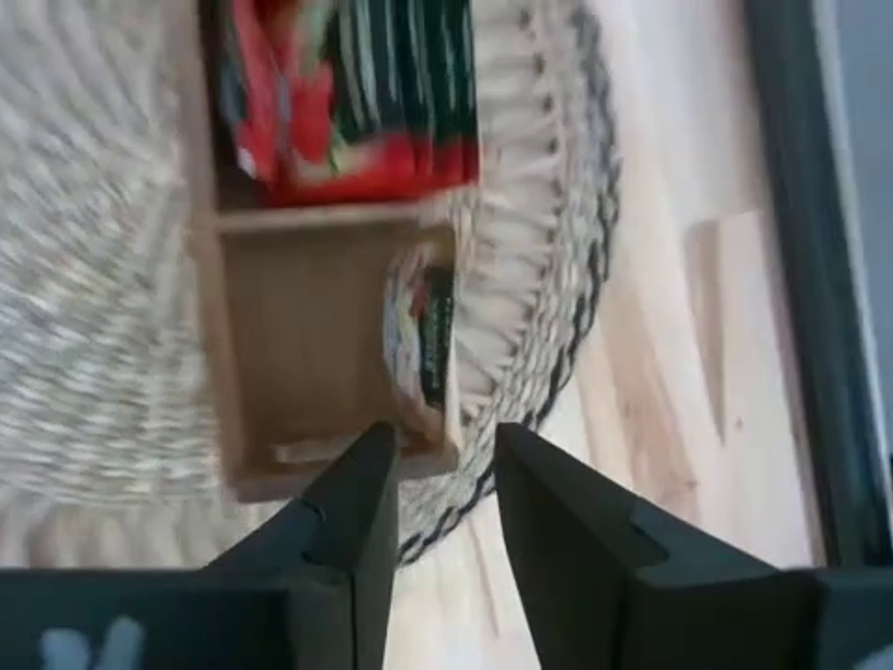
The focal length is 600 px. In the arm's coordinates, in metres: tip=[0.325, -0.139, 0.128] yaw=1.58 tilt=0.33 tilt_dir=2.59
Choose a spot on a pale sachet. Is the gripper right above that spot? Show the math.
Pale sachet: at (421, 321)
Where the gripper would land: (363, 366)
Gap right in the picture: about 0.013 m
Gap up in the picture: about 0.018 m
Picture right, in the arm's axes = (cos(yaw), sin(yaw)) = (cos(1.58), sin(1.58)) = (-0.009, 1.000)
Picture up, in the arm's axes = (-sin(yaw), cos(yaw)) = (-1.000, -0.009)
Move = gap right * picture right + gap up * picture up = 0.013 * (-0.009, 1.000) + 0.018 * (-1.000, -0.009) = (-0.018, 0.013) m
Goal = tip + move = (0.325, -0.139) + (-0.018, 0.013) = (0.307, -0.126) m
Distance to move = sqrt((-0.018)^2 + 0.013^2) = 0.022 m
Lined up (within 0.02 m)? 0.022 >= 0.02, so no
